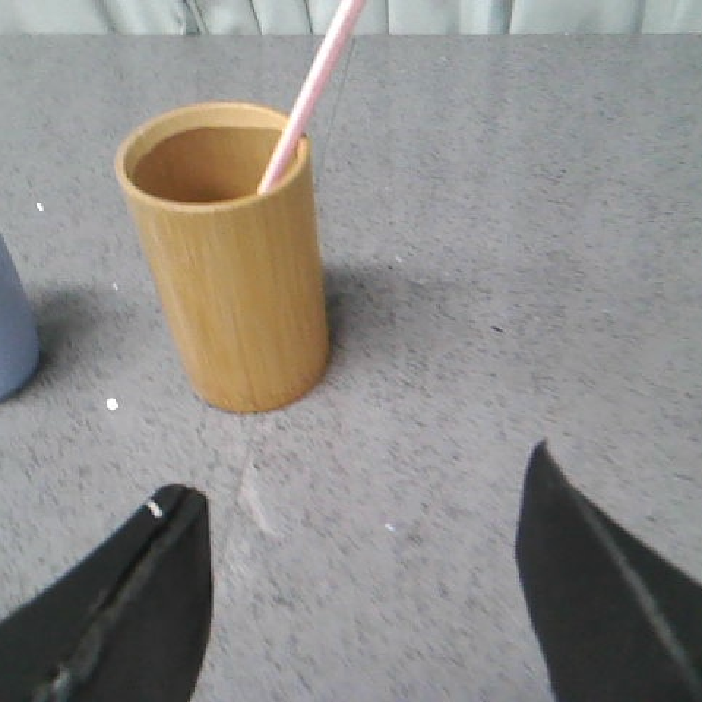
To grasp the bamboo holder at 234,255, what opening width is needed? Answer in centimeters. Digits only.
7.4

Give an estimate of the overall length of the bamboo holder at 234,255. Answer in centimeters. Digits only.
14.9

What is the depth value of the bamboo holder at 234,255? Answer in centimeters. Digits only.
29.4

